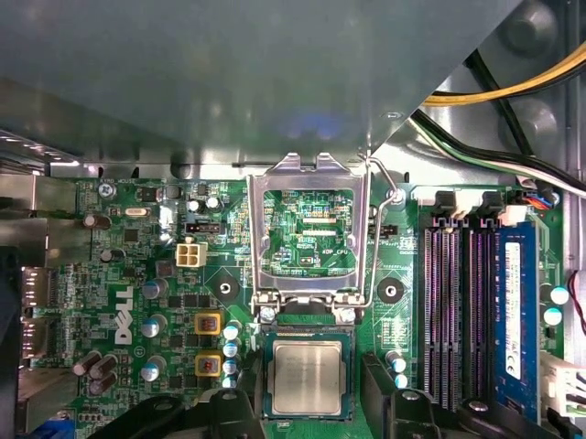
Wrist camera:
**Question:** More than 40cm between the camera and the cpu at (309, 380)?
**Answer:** No.

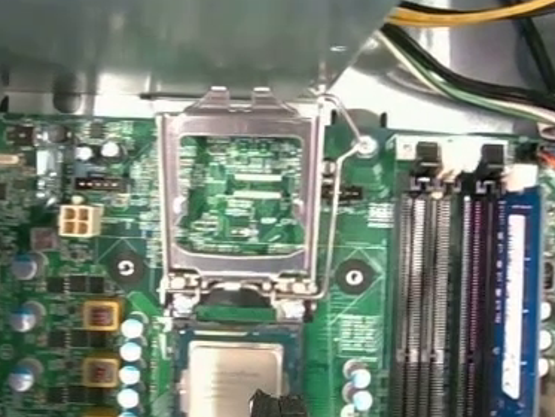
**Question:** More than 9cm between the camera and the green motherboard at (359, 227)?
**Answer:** Yes.

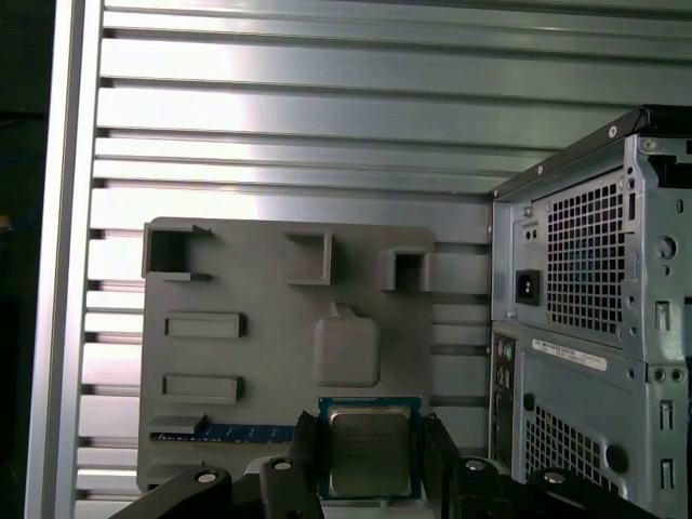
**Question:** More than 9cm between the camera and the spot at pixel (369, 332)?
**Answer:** Yes.

